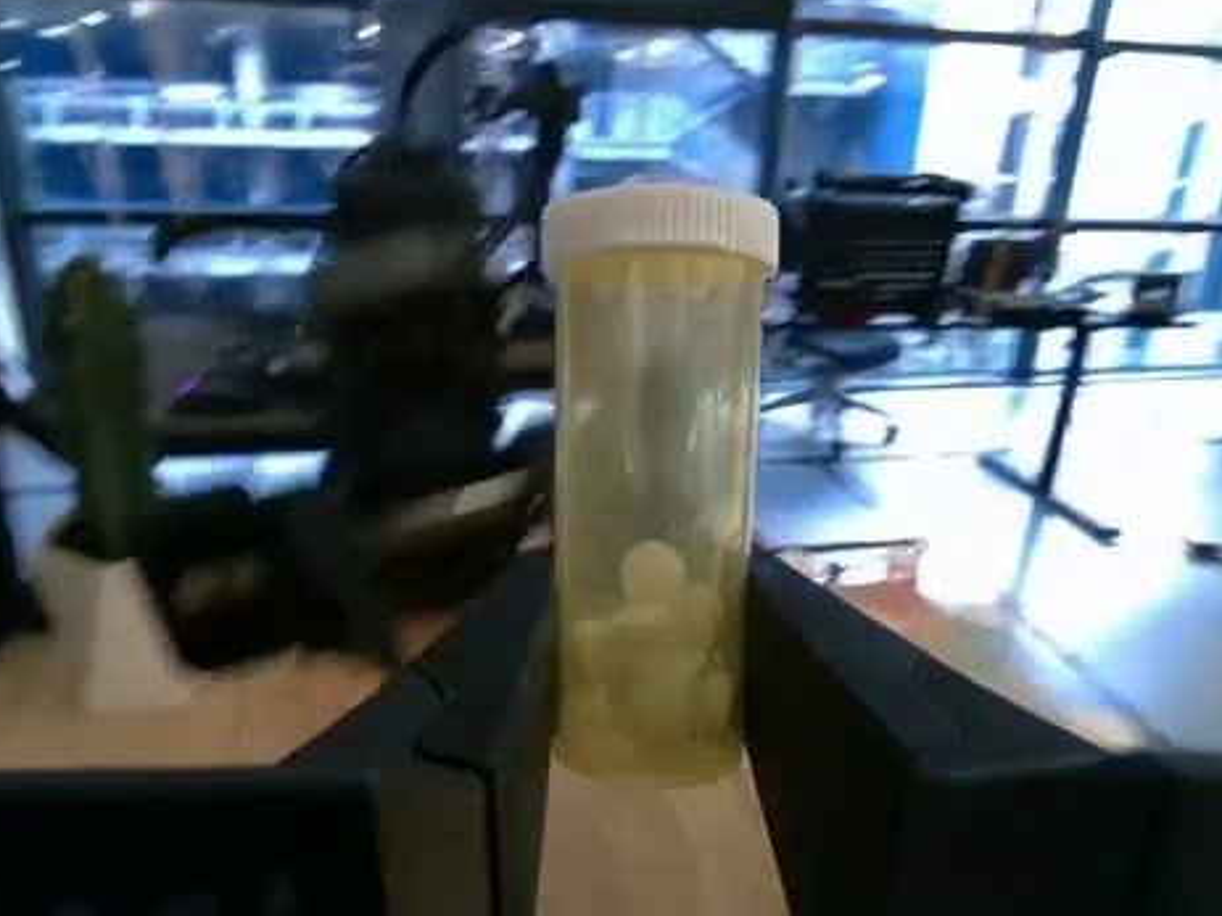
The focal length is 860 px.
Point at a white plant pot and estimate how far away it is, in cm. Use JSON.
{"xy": [93, 595], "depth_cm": 62.3}
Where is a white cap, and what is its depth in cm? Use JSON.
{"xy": [640, 215], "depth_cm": 8.9}
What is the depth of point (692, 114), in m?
3.642
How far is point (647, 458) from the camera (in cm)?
9.2
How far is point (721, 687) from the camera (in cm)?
9.3
